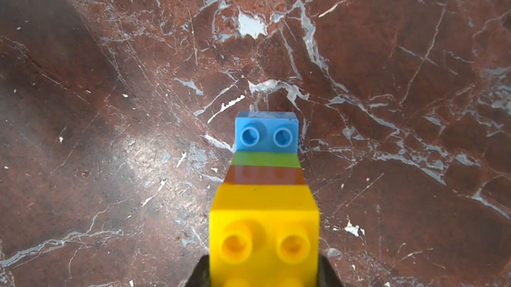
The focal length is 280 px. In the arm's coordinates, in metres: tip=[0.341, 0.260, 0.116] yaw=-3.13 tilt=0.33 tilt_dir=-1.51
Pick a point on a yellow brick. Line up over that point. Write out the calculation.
Yellow brick: pixel (261, 215)
Where the gripper would land: (262, 267)
Error right in the picture ≈ -0.001 m
Error up in the picture ≈ 0.025 m
Picture right, in the arm's axes = (cos(yaw), sin(yaw)) = (cos(-3.13), sin(-3.13)) = (-1.000, -0.012)
Picture up, in the arm's axes = (-sin(yaw), cos(yaw)) = (0.012, -1.000)
Move = error right × picture right + error up × picture up = -0.001 × (-1.000, -0.012) + 0.025 × (0.012, -1.000) = (0.001, -0.025) m
Target = tip + move = (0.341, 0.260) + (0.001, -0.025) = (0.342, 0.235) m
Distance to move = √(0.001² + (-0.025)²) = 0.025 m
Lined up before the move (within 0.02 m)? 0.025 ≥ 0.02, so no
